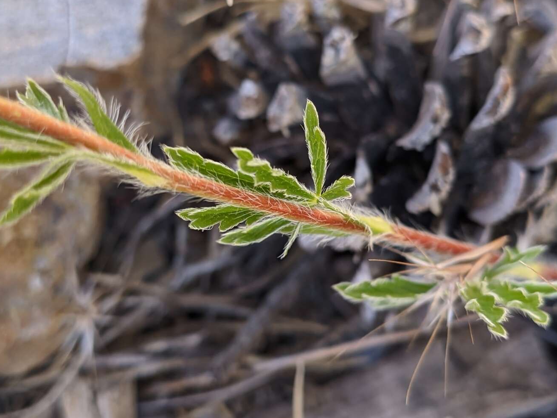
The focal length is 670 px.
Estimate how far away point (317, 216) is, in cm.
8.1
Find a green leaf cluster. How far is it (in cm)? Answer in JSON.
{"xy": [264, 186], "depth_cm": 7.7}
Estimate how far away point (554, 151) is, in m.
0.112
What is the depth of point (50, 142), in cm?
7.2
